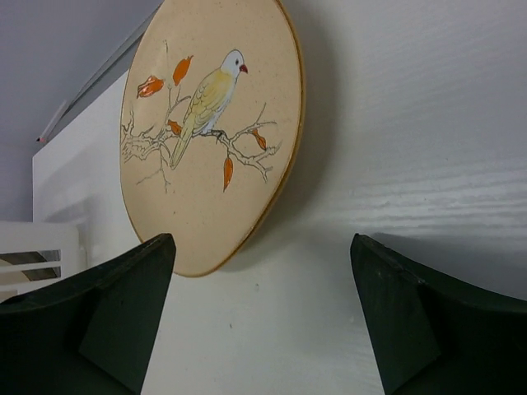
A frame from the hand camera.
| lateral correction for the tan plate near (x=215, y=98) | left |
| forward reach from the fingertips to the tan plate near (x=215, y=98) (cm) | 11.2 |
